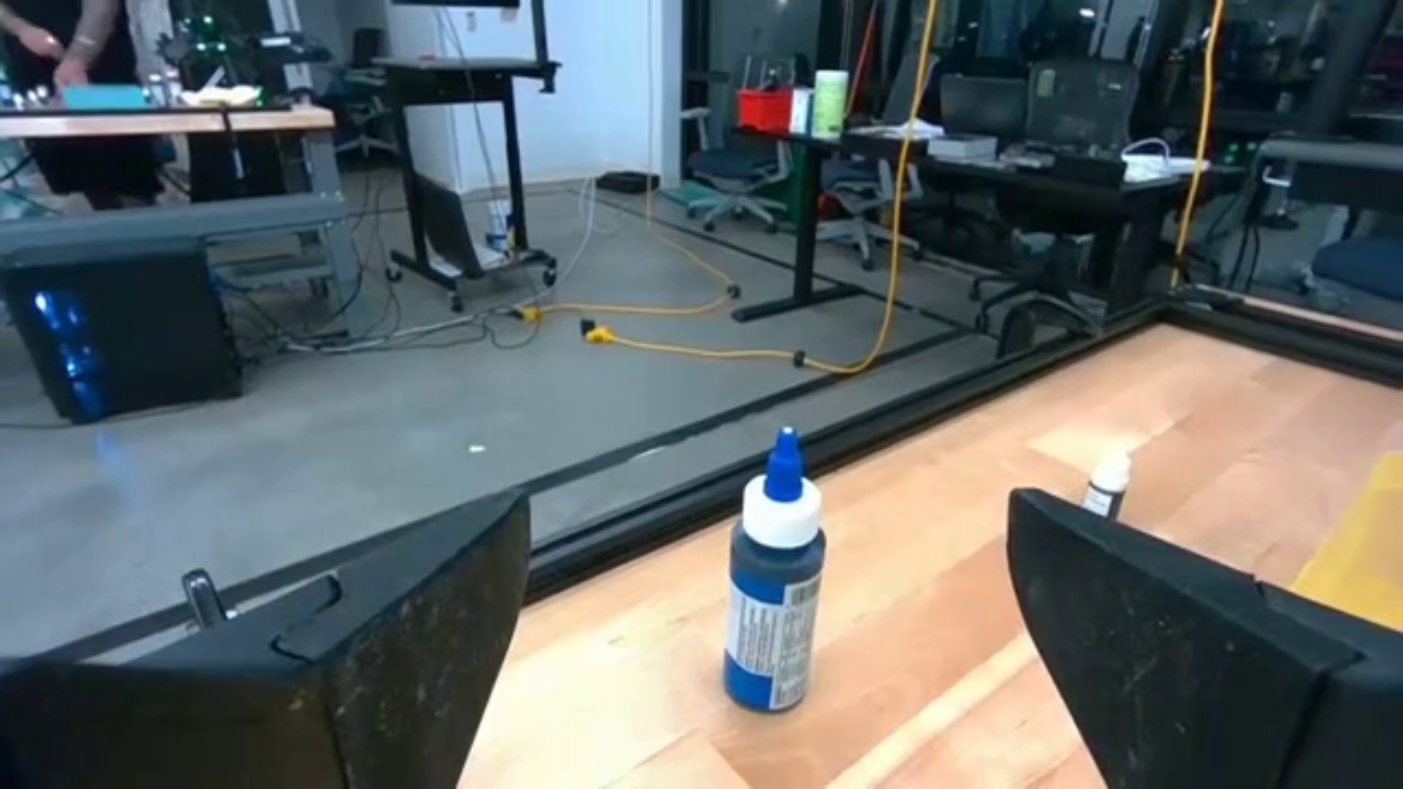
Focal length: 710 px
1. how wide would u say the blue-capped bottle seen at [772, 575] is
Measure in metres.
approx. 0.032 m
